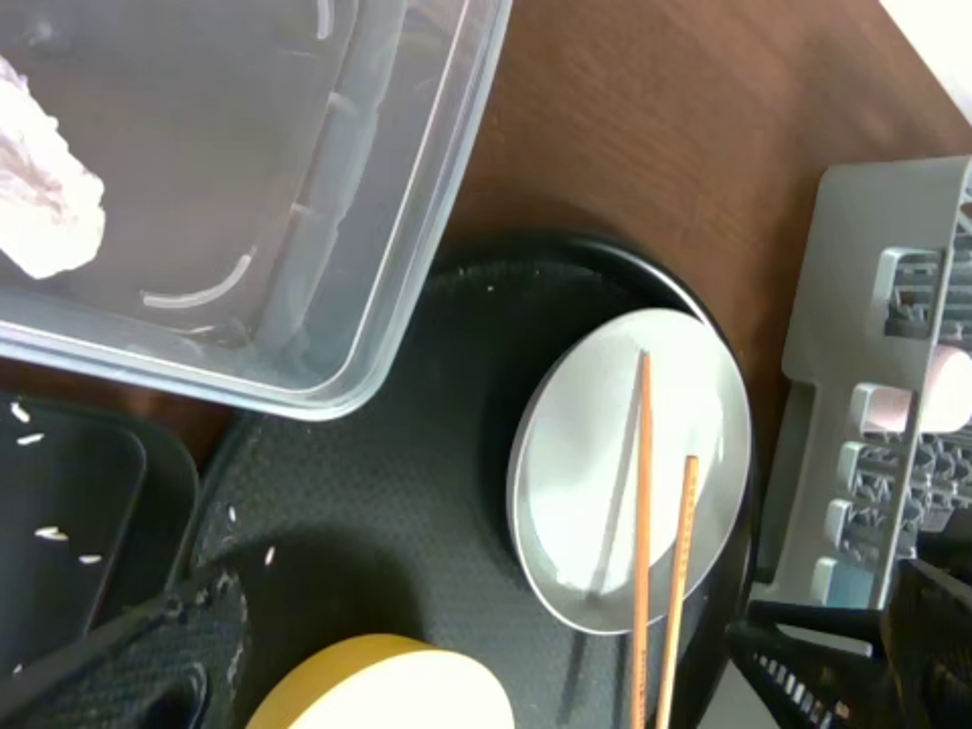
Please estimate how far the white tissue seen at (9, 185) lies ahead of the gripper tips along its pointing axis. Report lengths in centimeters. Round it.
10 cm
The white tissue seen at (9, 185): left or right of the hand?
left
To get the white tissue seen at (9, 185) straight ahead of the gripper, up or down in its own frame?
up
